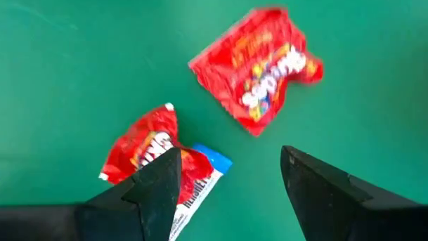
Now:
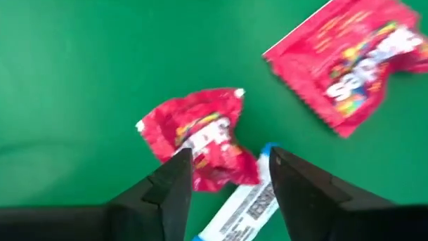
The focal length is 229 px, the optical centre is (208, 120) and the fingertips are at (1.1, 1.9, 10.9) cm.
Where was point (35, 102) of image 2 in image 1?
out of view
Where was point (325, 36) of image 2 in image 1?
[238, 53]
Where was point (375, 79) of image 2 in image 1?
[275, 90]
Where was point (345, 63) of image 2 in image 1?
[254, 77]
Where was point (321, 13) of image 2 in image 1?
[235, 31]
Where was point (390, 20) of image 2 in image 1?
[286, 42]
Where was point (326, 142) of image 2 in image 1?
[243, 141]
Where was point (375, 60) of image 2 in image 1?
[275, 76]
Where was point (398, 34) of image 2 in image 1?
[291, 56]
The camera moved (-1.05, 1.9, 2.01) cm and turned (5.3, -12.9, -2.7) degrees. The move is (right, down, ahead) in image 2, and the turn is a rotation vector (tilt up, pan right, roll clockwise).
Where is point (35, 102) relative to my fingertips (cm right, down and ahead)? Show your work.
In image 1: out of view, so can't triangulate
Estimated depth ≈ 18.1 cm
Right of the camera = (x − centre x) × depth / focal length = (35 − 208) × 18.1 / 229 = -13.7 cm
Down from the camera = (y − centre y) × depth / focal length = (102 − 120) × 18.1 / 229 = -1.4 cm
Offset = (right, down, depth) − fingertips = (-13.7, -1.4, 18.1) − (1.1, 1.9, 10.9) = (-14.8, -3.3, 7.2) cm
Between the fingers? no
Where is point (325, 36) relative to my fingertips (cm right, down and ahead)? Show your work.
In image 1: (238, 53)
Lens distortion: small
Without the rotation = (238, 53) rotated by (-5.3, 12.9, 2.7) degrees = (294, 75)
Parallax in y = 75 − 36 = 39 px
Pixels from centre = 75 − 120 = -45 px
Depth = (focal length × move down − pixels from centre × move ahead) / parallax = (229 × 1.9 − (-45) × 2.01) / 39 = (435.1 − (-90.45)) / 39 = 525.55 / 39 = 13.5 cm
Right of the camera = (x − centre x) × depth / focal length = (325 − 208) × 13.5 / 229 = 6.9 cm
Down from the camera = (y − centre y) × depth / focal length = (36 − 120) × 13.5 / 229 = -5.0 cm
Offset = (right, down, depth) − fingertips = (6.9, -5.0, 13.5) − (1.1, 1.9, 10.9) = (5.8, -6.9, 2.6) cm
Between the fingers? no
